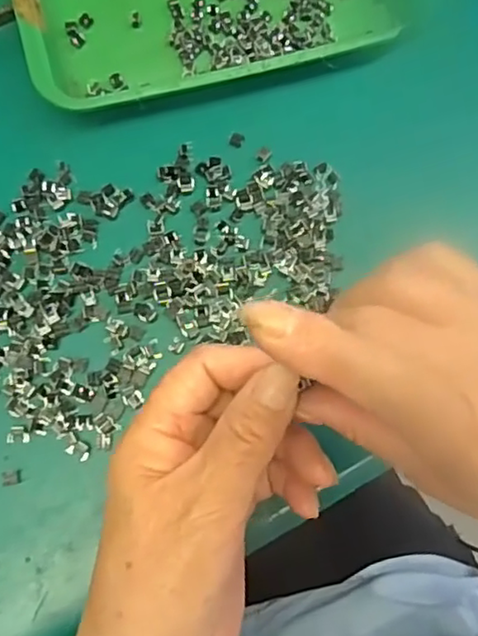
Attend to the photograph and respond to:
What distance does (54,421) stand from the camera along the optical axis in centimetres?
28.3

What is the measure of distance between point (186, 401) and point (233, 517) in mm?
45

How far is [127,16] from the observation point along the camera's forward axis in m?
0.33

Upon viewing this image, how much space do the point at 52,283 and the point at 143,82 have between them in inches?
4.64

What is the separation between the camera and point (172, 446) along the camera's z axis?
221 mm

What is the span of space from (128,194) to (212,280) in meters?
0.06

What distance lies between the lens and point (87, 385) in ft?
0.94

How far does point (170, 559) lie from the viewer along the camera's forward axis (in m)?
0.20

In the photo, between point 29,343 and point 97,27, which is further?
point 97,27

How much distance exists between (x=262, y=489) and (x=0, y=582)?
119mm

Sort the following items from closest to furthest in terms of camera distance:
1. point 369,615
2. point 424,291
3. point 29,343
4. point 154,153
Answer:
1. point 424,291
2. point 29,343
3. point 154,153
4. point 369,615

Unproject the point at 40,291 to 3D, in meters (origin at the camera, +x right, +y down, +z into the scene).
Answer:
(-0.094, -0.013, 0.296)

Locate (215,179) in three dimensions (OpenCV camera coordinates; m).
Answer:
(-0.012, -0.071, 0.315)

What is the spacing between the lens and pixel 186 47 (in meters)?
0.33

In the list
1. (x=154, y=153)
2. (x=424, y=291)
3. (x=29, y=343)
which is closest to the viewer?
(x=424, y=291)

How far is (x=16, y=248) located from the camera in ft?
0.99

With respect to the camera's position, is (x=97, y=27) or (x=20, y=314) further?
(x=97, y=27)

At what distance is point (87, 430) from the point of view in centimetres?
28.4

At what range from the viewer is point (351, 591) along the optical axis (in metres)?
0.40

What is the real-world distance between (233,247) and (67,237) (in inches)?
3.20

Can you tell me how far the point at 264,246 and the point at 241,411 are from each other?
116 mm

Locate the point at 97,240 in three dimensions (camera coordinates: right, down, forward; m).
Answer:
(-0.069, -0.039, 0.306)

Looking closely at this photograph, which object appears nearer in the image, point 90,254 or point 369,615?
point 90,254
